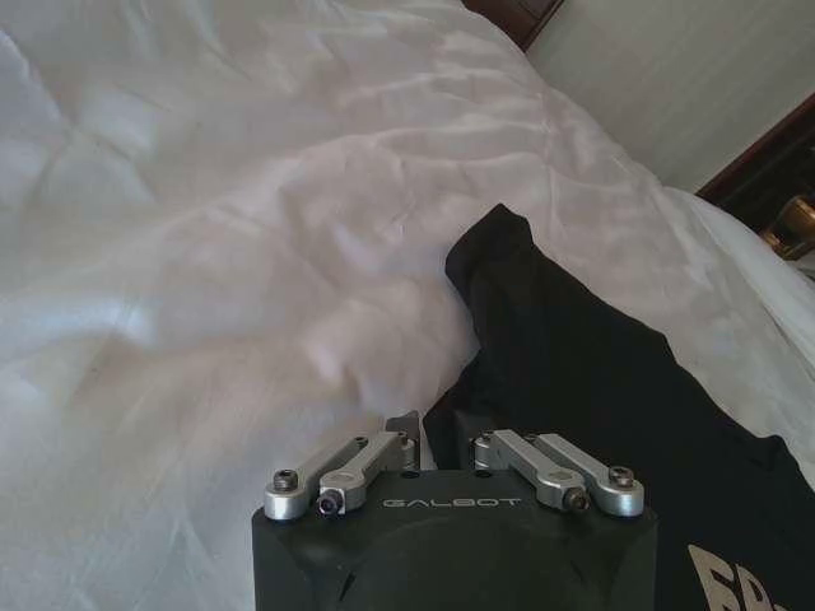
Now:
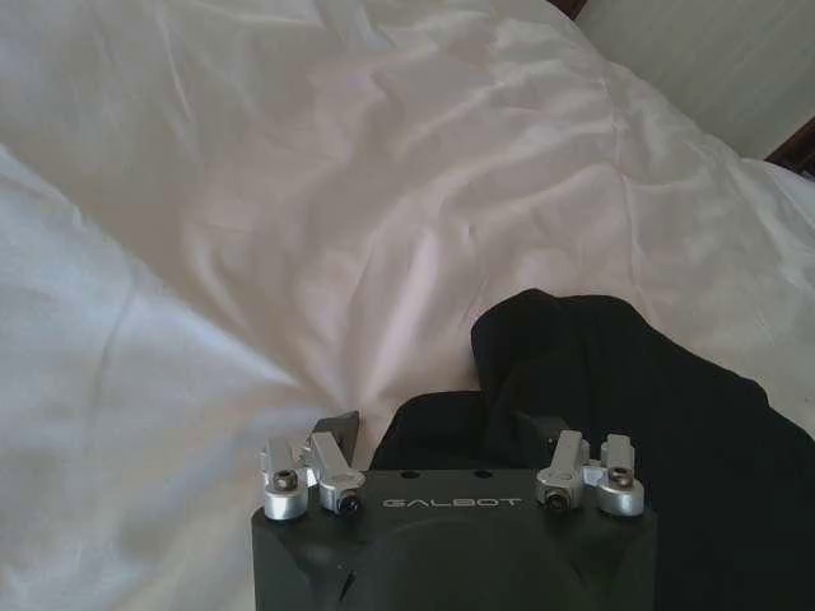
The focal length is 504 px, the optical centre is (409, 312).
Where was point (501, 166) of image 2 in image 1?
[437, 134]
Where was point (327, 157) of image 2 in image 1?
[275, 88]
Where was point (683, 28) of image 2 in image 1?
[619, 74]
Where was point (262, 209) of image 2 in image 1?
[210, 110]
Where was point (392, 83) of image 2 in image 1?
[341, 49]
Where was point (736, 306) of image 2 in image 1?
[642, 282]
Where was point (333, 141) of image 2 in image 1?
[281, 78]
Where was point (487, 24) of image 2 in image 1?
[436, 30]
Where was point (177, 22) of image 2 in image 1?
out of view
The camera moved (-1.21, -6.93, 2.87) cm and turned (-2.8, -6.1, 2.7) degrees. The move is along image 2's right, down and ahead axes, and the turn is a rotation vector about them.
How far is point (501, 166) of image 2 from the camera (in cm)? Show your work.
Match in image 1: (437, 134)
Lens distortion: small
With the camera's turn undone = (437, 134) rotated by (2.8, 6.1, -2.7) degrees = (483, 101)
Disparity in y = 101 - 166 = -65 px
Pixels from centre = 101 - 312 = -211 px
Depth = (focal length * move down - pixels from centre * move ahead) / disparity = (504 * (-6.93) - (-211) * 2.87) / (-65) = (-3492.72 - (-605.57)) / (-65) = -2887.15 / (-65) = 44.4 cm
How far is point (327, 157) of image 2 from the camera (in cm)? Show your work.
Match in image 1: (275, 88)
Lens distortion: small
With the camera's turn undone = (275, 88) rotated by (2.8, 6.1, -2.7) degrees = (318, 69)
Disparity in y = 69 - 157 = -88 px
Pixels from centre = 69 - 312 = -243 px
Depth = (focal length * move down - pixels from centre * move ahead) / disparity = (504 * (-6.93) - (-243) * 2.87) / (-88) = (-3492.72 - (-697.41)) / (-88) = -2795.31 / (-88) = 31.8 cm
